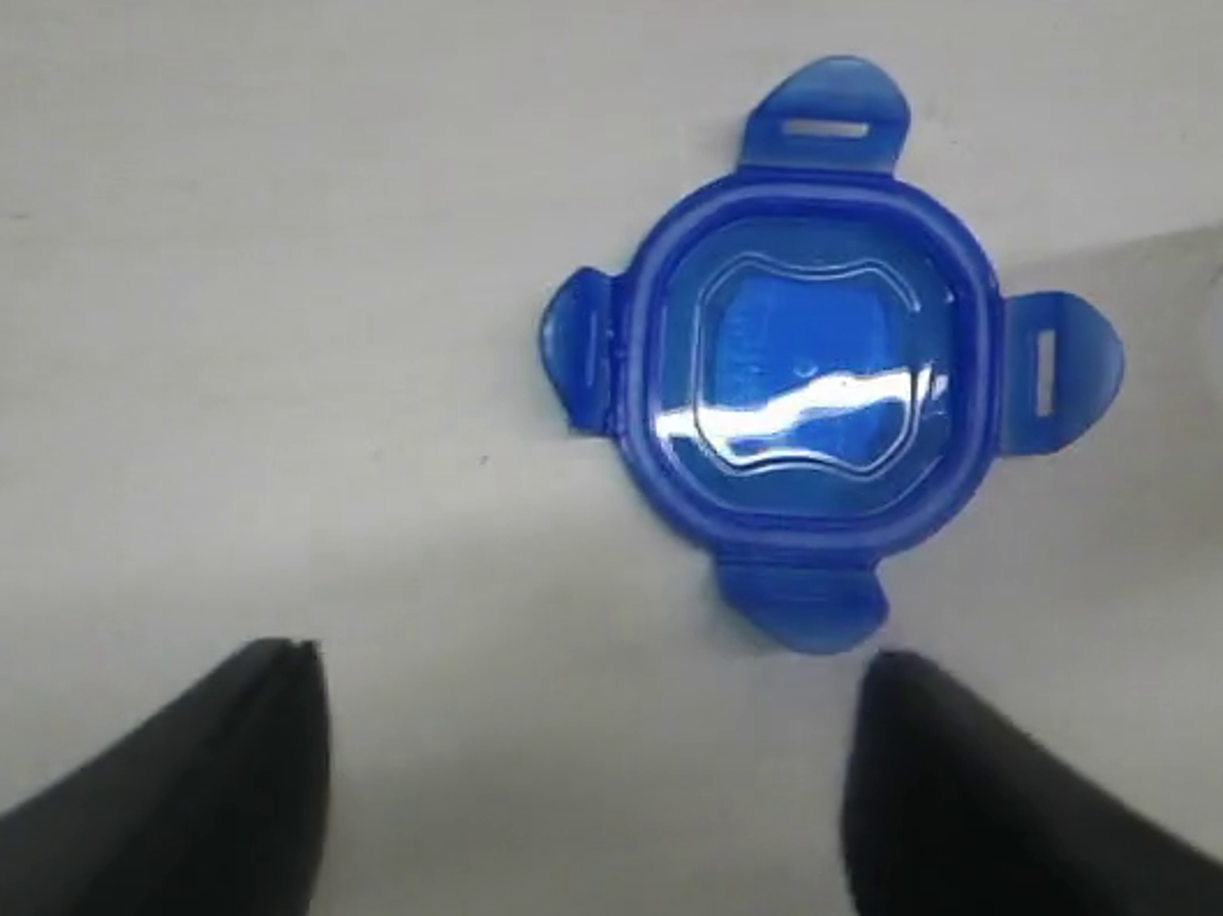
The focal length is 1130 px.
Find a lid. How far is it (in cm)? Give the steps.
Location: (814, 394)
Edges: (658, 512), (966, 229)
Apparent span = √((966 - 658)² + (512 - 229)²) = 418 px
Actual span ≈ 8.8 cm
Depth = focal length × actual span / apparent span = 1130 × 8.8 / 418 = 23.8 cm
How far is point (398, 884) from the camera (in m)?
0.23
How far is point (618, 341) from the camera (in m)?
0.24
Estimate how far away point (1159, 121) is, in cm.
24.8
